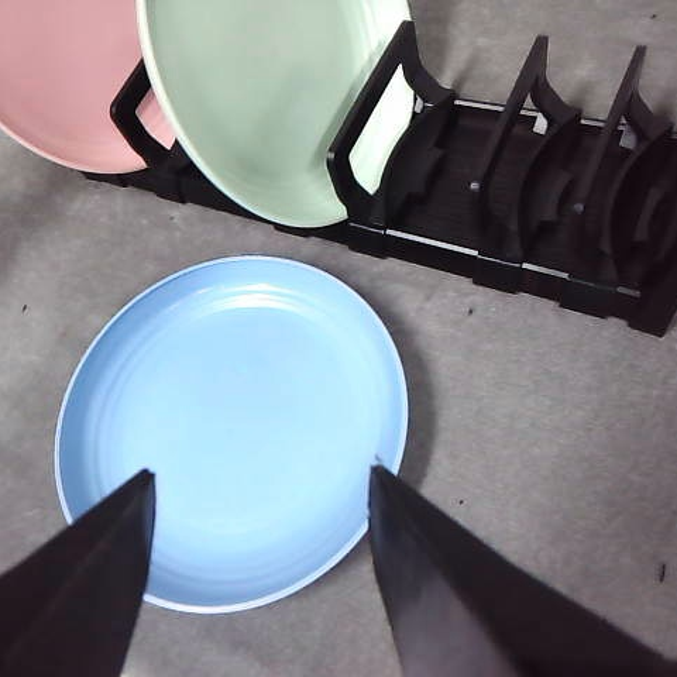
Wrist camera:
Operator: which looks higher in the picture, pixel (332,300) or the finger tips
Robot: In the picture, pixel (332,300) appears higher than the finger tips.
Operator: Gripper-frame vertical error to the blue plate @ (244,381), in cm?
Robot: In the gripper frame, the vertical correction needed to align with the blue plate @ (244,381) is 8.7 centimeters down.
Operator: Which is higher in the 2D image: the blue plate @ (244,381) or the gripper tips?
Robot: The blue plate @ (244,381) is higher in the 2D image.
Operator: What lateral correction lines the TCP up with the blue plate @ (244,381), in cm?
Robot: Close to 0.8 centimeters to the left.
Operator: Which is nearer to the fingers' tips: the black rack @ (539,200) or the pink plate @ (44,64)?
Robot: Closer one's the black rack.
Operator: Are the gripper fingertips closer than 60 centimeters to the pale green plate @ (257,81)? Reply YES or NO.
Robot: YES
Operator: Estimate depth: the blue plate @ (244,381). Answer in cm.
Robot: Estimated at 37.2 centimeters.
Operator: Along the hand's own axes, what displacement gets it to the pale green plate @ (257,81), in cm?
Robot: Shift 0.1 centimeters to the left, 7.6 centimeters up and 28.4 centimeters forward.
